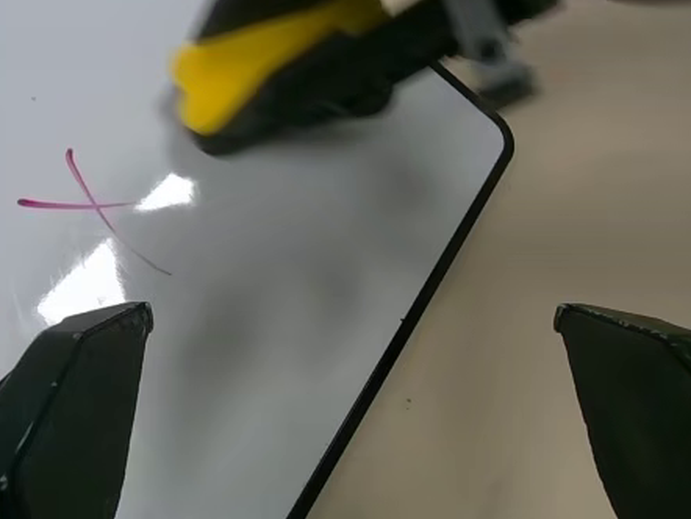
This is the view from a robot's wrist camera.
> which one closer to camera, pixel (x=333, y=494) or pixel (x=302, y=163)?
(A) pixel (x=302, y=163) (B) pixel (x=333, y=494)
(B) pixel (x=333, y=494)
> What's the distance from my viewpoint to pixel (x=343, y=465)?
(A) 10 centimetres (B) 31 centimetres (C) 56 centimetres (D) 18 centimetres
(D) 18 centimetres
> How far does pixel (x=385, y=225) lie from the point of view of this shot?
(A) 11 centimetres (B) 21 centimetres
(B) 21 centimetres
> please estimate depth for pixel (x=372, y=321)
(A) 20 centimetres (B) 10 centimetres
(A) 20 centimetres
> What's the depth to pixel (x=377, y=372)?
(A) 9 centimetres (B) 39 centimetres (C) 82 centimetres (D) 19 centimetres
(D) 19 centimetres
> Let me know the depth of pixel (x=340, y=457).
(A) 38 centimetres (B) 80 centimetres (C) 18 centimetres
(C) 18 centimetres
